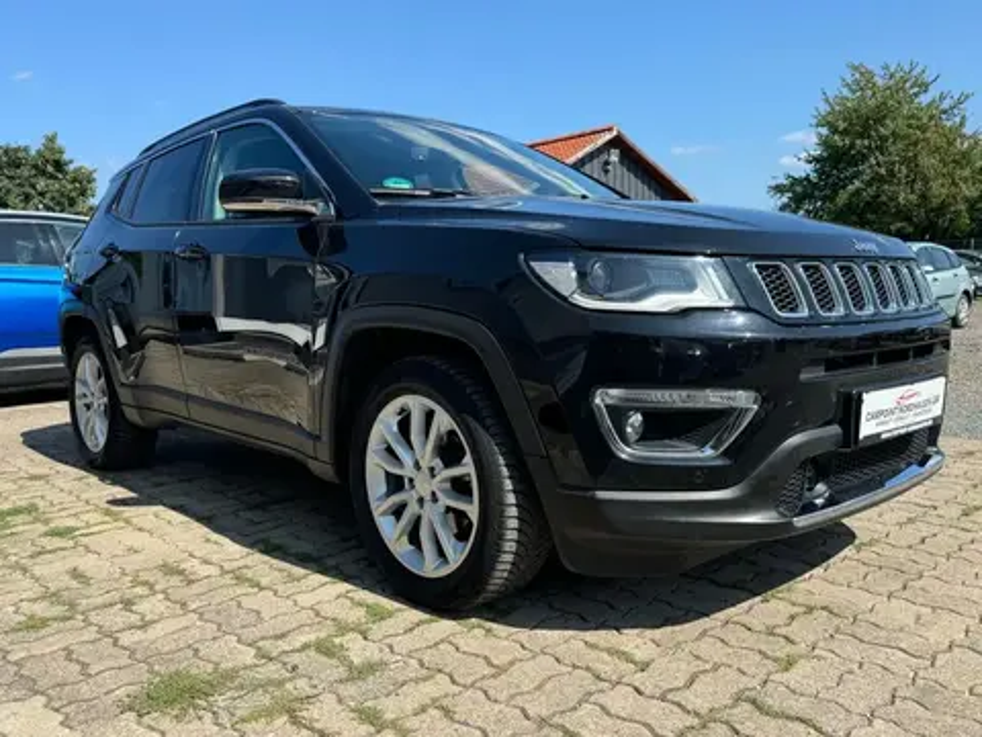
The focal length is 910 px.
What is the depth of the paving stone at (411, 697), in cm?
239.5
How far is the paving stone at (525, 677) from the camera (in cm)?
248.8
